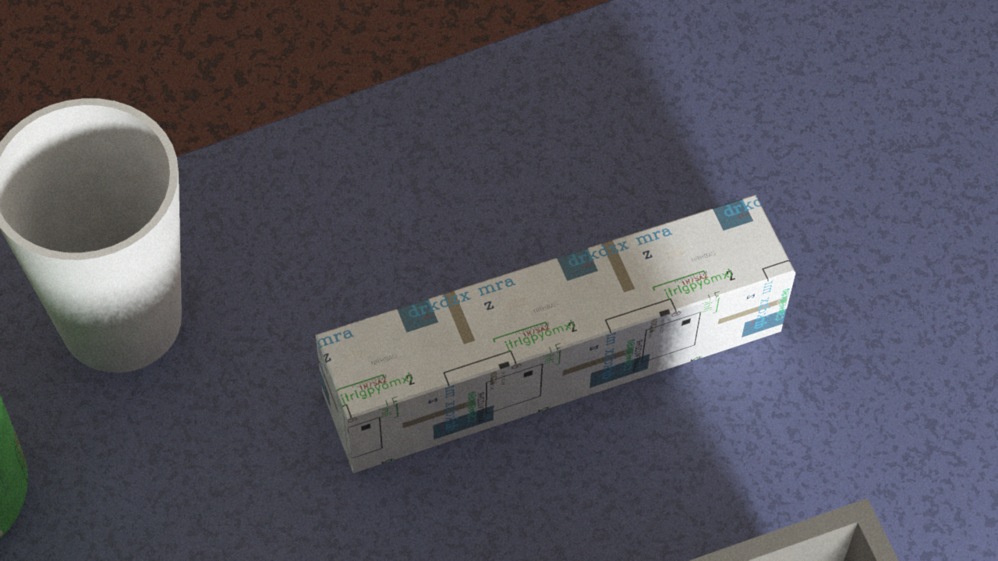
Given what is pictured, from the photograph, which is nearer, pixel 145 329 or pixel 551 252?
pixel 145 329

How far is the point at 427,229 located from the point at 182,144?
0.829m

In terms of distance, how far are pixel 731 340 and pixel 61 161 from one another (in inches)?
10.58

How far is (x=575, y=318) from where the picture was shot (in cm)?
85.6

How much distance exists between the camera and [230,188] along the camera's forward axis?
0.940 meters

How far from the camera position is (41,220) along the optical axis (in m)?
0.865

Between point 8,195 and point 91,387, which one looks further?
point 91,387

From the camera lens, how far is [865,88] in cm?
96.8

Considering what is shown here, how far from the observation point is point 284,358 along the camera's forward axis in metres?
0.900

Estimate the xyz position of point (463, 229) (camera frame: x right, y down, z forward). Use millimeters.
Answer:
(-15, -21, 931)

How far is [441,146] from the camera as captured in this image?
951mm

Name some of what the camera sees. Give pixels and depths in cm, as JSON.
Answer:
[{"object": "cup", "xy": [95, 204], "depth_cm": 88.0}]

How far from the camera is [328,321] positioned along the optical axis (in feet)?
2.982

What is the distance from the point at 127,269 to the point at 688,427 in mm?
228

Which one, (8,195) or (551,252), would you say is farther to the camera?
(551,252)

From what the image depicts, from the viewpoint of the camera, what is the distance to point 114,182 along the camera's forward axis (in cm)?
87.0

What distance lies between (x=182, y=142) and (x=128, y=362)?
2.809 feet

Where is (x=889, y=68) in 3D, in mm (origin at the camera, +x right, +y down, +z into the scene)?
(167, -91, 974)
